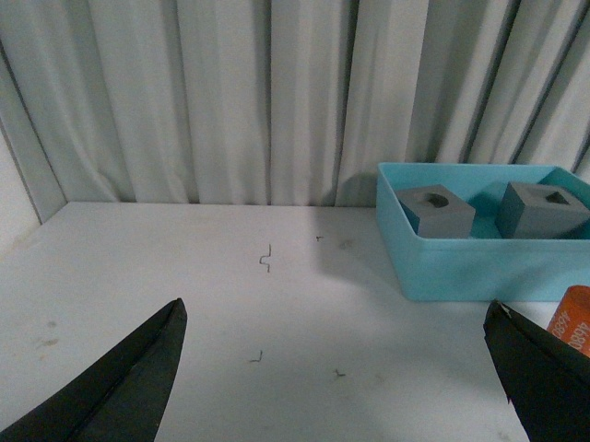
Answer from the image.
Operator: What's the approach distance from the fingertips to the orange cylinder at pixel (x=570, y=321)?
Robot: 19.3 centimetres
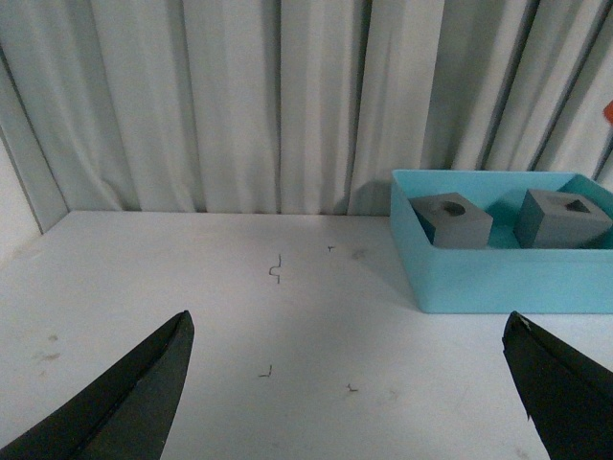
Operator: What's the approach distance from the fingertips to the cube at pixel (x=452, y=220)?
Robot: 36.7 centimetres
